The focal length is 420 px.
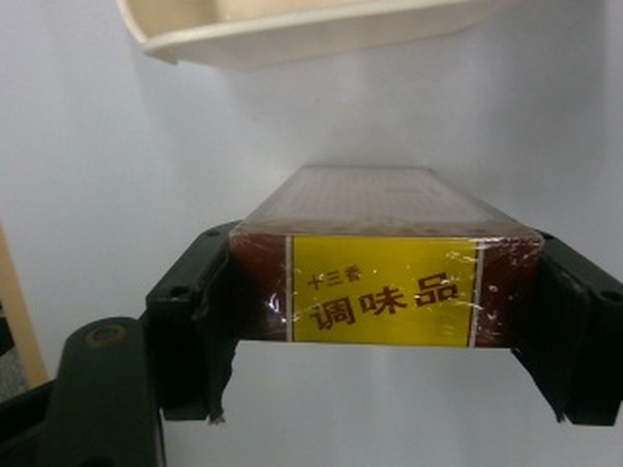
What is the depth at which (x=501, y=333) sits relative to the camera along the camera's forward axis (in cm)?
7.6

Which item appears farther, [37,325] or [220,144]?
[37,325]

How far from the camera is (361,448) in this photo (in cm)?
23.6

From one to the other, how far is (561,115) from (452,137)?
1.91 inches

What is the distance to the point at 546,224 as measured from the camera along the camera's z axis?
196 millimetres

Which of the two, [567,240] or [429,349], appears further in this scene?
[429,349]

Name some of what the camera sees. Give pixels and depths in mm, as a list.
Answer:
- seasoning box (384, 263): 70 mm

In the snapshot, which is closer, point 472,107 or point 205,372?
point 205,372

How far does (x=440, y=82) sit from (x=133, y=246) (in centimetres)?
16.9

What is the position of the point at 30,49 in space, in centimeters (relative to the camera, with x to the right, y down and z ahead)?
(-13.0, -8.6, 20.1)

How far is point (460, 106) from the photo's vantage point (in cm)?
18.7

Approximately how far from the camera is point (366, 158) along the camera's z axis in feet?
0.65

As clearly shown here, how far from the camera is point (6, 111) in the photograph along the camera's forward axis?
0.21 metres

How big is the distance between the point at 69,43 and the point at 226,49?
0.12 m

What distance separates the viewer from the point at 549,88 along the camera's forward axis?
0.18 metres

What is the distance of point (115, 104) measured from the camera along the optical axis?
0.666 feet

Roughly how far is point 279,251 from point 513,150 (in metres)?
0.16

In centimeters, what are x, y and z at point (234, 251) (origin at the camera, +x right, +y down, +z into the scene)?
(-1.4, 0.3, 7.7)
